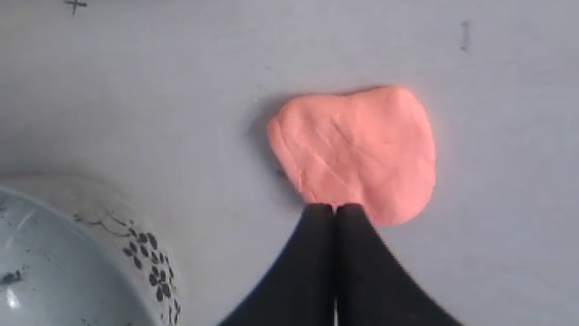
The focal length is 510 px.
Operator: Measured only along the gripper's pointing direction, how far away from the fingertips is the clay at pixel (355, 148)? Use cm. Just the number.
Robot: 7.0
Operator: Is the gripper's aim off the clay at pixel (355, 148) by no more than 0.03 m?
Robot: Yes
